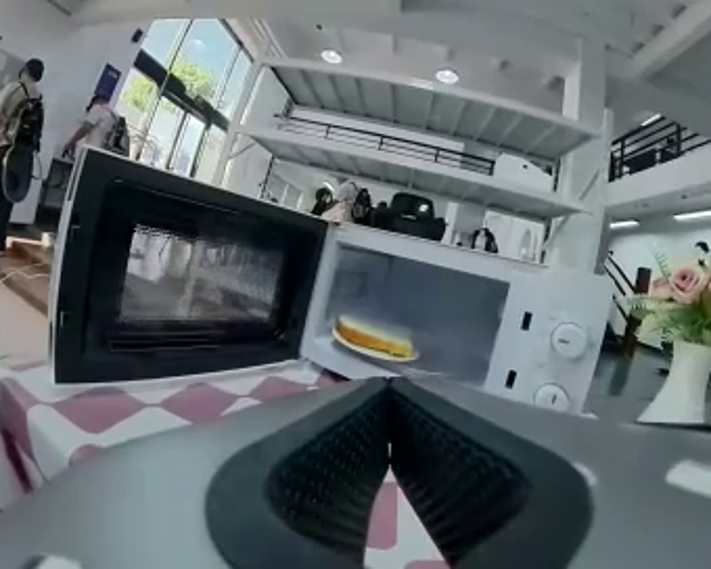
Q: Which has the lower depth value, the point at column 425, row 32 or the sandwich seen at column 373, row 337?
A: the sandwich seen at column 373, row 337
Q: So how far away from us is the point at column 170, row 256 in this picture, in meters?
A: 0.337 m
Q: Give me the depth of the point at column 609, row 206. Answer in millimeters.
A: 4071 mm
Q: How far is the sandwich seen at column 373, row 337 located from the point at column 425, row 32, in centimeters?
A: 232.7 cm
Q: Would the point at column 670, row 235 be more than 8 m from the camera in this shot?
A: nope
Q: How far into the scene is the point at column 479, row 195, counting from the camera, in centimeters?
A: 166.3 cm
